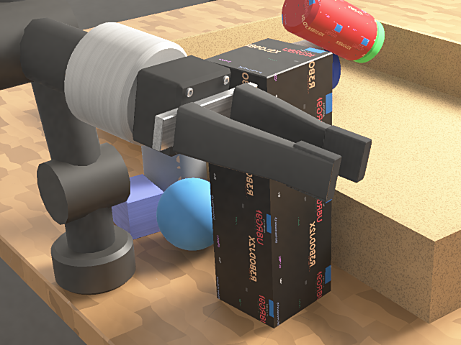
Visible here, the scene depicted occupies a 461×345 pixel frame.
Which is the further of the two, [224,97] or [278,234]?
[278,234]

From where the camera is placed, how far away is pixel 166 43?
47.7cm

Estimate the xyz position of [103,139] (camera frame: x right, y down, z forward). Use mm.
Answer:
(-157, -41, 1023)

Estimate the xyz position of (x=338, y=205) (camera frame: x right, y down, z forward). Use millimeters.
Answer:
(92, 28, 706)

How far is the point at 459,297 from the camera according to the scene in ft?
2.176

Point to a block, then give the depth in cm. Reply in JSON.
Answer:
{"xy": [139, 208], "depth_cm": 78.3}

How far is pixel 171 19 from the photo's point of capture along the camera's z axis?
5.016 feet

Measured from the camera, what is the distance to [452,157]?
0.920 metres

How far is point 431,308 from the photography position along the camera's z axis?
0.646 meters

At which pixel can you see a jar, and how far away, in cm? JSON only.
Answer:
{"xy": [335, 27], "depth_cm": 100.4}

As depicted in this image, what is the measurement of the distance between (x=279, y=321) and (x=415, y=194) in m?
0.259

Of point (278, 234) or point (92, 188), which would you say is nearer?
point (278, 234)

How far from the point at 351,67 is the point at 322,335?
2.125 feet

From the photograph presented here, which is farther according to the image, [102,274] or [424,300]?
[102,274]

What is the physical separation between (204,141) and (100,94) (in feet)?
0.246

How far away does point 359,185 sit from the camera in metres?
0.868

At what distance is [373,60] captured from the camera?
1203mm

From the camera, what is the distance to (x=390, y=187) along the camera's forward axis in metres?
0.860

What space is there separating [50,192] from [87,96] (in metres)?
0.229
